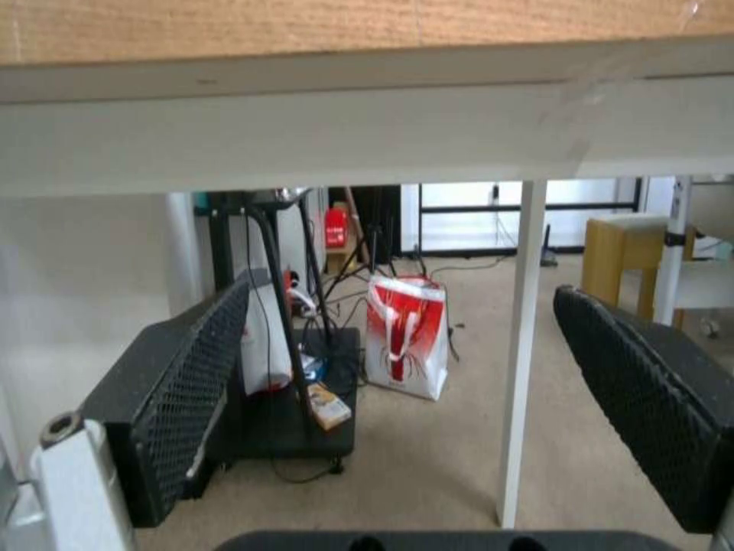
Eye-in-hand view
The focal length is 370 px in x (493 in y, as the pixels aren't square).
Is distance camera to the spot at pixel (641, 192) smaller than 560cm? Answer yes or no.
yes

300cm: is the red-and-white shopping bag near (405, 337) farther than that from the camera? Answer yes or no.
no

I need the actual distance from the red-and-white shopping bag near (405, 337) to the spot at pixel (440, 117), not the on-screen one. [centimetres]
111.4

